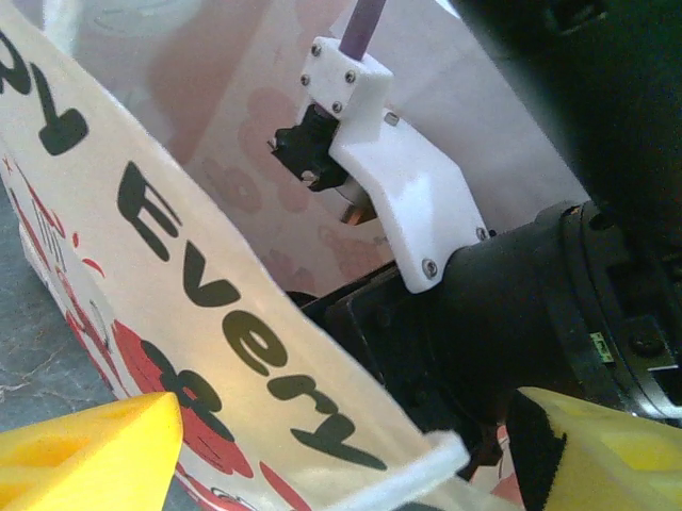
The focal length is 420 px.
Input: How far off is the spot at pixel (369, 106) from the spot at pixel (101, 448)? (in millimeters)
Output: 108 mm
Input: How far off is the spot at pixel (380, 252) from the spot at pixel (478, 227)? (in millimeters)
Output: 102 mm
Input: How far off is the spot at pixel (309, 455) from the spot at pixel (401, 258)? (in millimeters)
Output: 57 mm
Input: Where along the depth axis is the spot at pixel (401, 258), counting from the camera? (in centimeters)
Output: 11.9 cm
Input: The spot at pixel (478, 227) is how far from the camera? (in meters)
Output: 0.146 m
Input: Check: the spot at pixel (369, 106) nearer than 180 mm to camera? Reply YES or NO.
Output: YES
